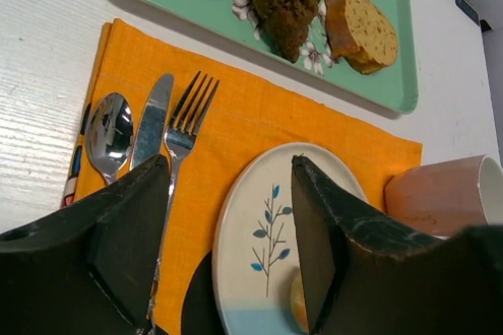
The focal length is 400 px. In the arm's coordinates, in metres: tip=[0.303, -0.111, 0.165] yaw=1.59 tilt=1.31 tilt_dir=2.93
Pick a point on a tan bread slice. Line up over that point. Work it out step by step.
Tan bread slice: pixel (363, 37)
Spot straight below the gripper: (85, 203)
Gap right in the image ≈ 0.277 m
Gap up in the image ≈ 0.214 m
Image right, in the arm's axes = (cos(yaw), sin(yaw)) = (cos(1.59), sin(1.59)) = (-0.019, 1.000)
Image up, in the arm's axes = (-sin(yaw), cos(yaw)) = (-1.000, -0.019)
Move = gap right · image right + gap up · image up = 0.277 · (-0.019, 1.000) + 0.214 · (-1.000, -0.019) = (-0.219, 0.273) m
Goal = tip + move = (0.303, -0.111) + (-0.219, 0.273) = (0.084, 0.162) m
Distance to move = √((-0.219)² + 0.273²) = 0.350 m
Already lined up (within 0.02 m)? 0.350 ≥ 0.02, so no
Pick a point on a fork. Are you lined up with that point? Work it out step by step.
Fork: pixel (188, 115)
Spot straight below the gripper: (85, 203)
Gap right in the image ≈ 0.066 m
Gap up in the image ≈ 0.074 m
Image right, in the arm's axes = (cos(yaw), sin(yaw)) = (cos(1.59), sin(1.59)) = (-0.019, 1.000)
Image up, in the arm's axes = (-sin(yaw), cos(yaw)) = (-1.000, -0.019)
Move = gap right · image right + gap up · image up = 0.066 · (-0.019, 1.000) + 0.074 · (-1.000, -0.019) = (-0.075, 0.065) m
Goal = tip + move = (0.303, -0.111) + (-0.075, 0.065) = (0.228, -0.046) m
Distance to move = √((-0.075)² + 0.065²) = 0.099 m
Lined up (within 0.02 m)? 0.099 ≥ 0.02, so no
